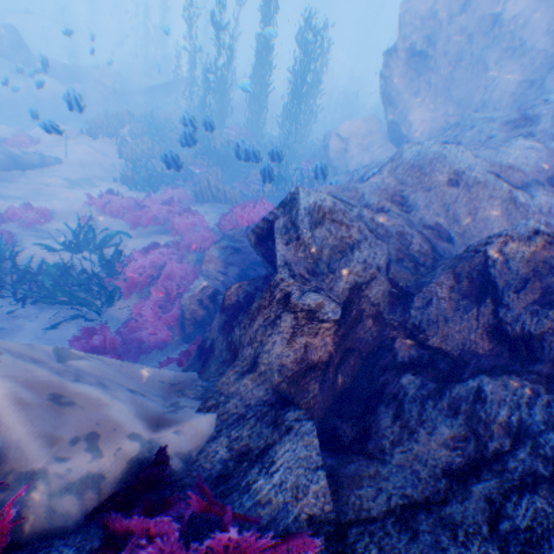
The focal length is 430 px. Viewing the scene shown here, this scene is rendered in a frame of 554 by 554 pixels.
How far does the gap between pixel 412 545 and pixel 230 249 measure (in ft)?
23.7

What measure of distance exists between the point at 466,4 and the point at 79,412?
60.6 feet

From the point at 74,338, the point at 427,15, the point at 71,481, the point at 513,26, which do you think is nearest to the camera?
the point at 71,481

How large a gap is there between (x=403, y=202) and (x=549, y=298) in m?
3.30

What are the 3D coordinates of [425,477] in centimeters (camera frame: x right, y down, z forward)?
(113, 152, 316)

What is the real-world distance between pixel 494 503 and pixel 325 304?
7.30 feet

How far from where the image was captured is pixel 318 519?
9.13 feet

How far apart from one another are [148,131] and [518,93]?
49.8 ft

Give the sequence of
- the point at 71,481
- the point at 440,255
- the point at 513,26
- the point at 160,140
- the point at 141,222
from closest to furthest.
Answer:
1. the point at 71,481
2. the point at 440,255
3. the point at 141,222
4. the point at 513,26
5. the point at 160,140

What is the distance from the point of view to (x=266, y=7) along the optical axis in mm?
18704

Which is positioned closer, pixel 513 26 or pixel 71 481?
pixel 71 481

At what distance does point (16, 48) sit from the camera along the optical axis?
2543 centimetres

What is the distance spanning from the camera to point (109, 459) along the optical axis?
3003 millimetres

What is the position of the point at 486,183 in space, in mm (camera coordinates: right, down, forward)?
(3533, -1536, 7314)

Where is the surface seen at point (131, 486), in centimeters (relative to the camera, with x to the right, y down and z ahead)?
(-99, 144, 290)

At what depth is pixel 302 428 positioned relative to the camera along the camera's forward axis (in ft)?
11.4

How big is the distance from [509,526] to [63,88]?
31.5 meters

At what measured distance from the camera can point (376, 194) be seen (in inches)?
281

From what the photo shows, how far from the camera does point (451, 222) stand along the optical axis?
23.7ft

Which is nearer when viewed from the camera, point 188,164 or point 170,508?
point 170,508

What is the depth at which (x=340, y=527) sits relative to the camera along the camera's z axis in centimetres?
273

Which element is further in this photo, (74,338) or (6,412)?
(74,338)

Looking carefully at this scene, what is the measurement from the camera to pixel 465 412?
3731 mm
